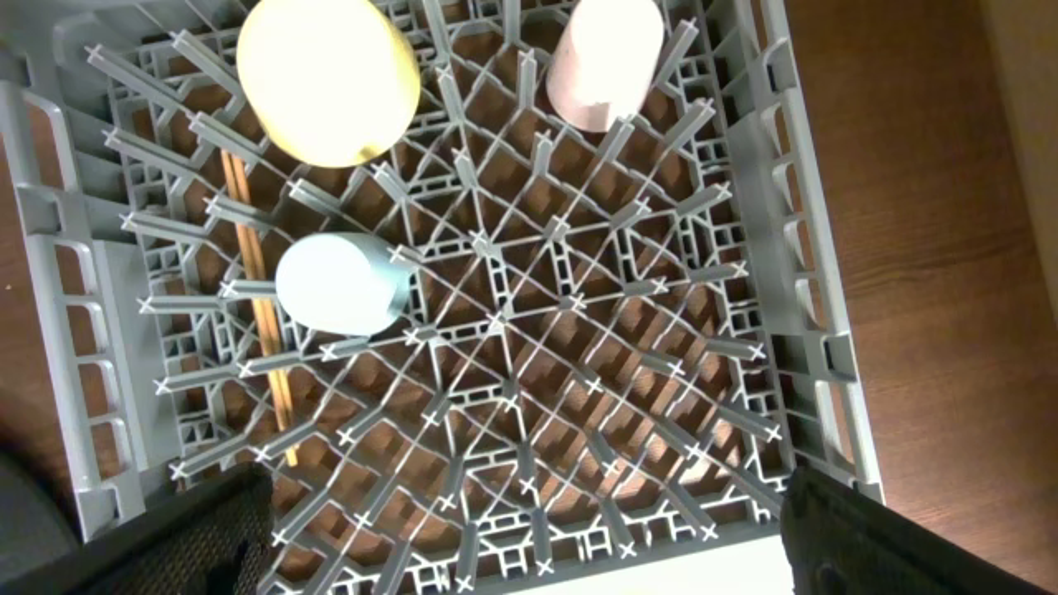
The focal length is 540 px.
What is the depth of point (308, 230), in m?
0.42
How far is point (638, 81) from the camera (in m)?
0.34
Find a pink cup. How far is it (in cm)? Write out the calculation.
Position in the image: (600, 75)
Edge pixels: (558, 47), (651, 75)
Span in the image = √((651 - 558)² + (75 - 47)²) = 97 px
True span ≈ 6.2 cm
Depth = focal length · true span / span in the image = 540 · 6.2 / 97 = 34.5 cm
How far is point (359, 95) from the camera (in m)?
0.34
